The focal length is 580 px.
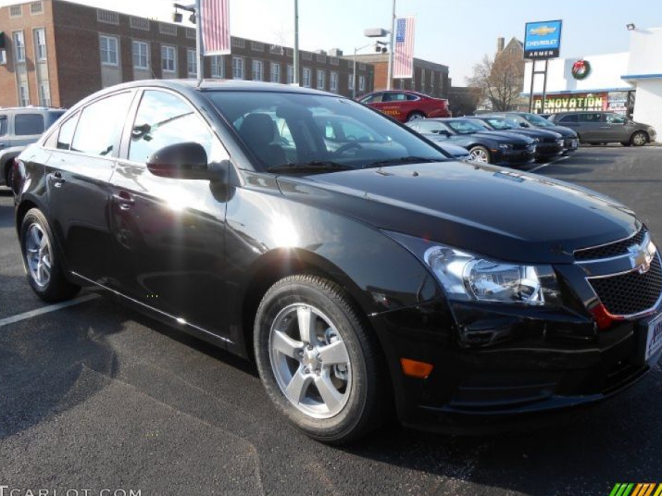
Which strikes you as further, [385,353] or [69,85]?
[69,85]

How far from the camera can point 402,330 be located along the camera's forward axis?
2.21 meters

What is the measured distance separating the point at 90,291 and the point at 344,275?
2.40 meters

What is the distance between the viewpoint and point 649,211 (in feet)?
28.1

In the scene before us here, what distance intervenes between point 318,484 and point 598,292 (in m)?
1.35

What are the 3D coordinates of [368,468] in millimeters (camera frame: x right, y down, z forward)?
(161, 935, 2439)

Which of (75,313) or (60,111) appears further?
(60,111)

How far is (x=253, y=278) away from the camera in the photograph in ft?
8.97

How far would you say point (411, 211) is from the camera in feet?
7.88

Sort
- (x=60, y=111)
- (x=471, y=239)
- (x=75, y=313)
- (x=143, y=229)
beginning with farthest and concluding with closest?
(x=60, y=111)
(x=75, y=313)
(x=143, y=229)
(x=471, y=239)

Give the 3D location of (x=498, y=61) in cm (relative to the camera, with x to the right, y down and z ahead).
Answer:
(2041, -2272, 7024)

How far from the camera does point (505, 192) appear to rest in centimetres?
282

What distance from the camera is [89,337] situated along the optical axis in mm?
3909

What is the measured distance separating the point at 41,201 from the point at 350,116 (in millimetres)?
2424

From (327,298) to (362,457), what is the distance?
0.73 m

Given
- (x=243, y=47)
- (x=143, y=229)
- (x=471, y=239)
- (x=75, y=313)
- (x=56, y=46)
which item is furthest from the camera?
(x=243, y=47)

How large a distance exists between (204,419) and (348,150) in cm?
169

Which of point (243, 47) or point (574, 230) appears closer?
point (574, 230)

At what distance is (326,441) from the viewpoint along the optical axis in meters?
2.58

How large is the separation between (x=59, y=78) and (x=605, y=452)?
4592 cm

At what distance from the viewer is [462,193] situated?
272cm

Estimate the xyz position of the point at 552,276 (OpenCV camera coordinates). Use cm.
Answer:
(84, 11, 219)

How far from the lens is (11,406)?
2.99 m
